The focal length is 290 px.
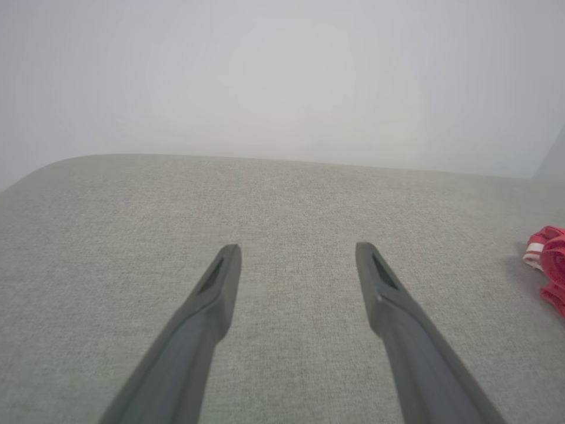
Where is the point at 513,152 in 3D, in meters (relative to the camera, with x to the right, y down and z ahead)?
(0.551, -0.142, 0.641)

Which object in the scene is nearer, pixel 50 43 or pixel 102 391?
pixel 102 391

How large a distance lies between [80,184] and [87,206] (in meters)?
0.063

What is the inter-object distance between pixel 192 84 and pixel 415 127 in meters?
0.454

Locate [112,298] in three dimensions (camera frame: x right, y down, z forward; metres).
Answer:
(-0.125, 0.063, 0.222)

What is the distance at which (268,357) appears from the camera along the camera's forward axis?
0.191m

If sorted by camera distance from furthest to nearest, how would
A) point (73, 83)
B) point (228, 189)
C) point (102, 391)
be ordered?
point (73, 83) → point (228, 189) → point (102, 391)

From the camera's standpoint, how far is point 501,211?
335 millimetres

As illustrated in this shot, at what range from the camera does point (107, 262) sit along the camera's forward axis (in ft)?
0.823

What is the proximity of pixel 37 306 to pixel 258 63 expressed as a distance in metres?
0.466

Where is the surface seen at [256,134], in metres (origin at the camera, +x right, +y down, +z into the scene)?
(-0.053, -0.158, 0.586)

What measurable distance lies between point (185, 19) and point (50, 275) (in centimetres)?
43.3

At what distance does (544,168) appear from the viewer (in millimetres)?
666

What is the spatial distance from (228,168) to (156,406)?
362 mm

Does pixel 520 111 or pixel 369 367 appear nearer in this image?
pixel 369 367

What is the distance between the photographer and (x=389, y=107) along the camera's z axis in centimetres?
56.7

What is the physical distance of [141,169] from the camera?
15.50 inches

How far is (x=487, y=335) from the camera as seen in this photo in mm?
205

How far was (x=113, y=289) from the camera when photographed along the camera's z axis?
9.00 inches

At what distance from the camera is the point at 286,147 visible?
60.4 centimetres

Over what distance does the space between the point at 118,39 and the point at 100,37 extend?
0.027 metres

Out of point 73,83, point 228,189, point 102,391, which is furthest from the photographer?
point 73,83

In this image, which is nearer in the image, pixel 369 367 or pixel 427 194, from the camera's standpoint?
pixel 369 367
